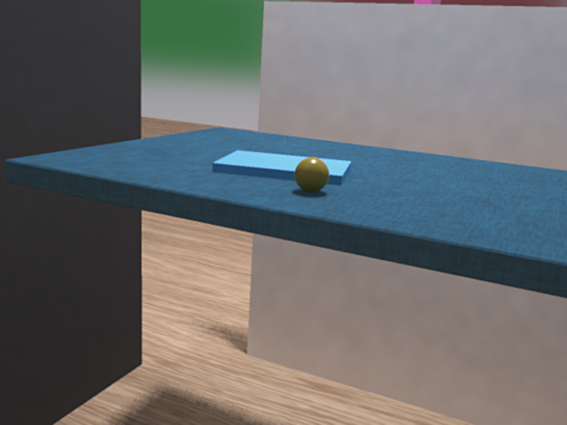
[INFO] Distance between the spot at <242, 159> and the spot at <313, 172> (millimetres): 159
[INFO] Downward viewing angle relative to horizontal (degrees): 15
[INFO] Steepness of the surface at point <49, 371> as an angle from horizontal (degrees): 90
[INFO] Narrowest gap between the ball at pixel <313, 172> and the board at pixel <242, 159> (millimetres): 35
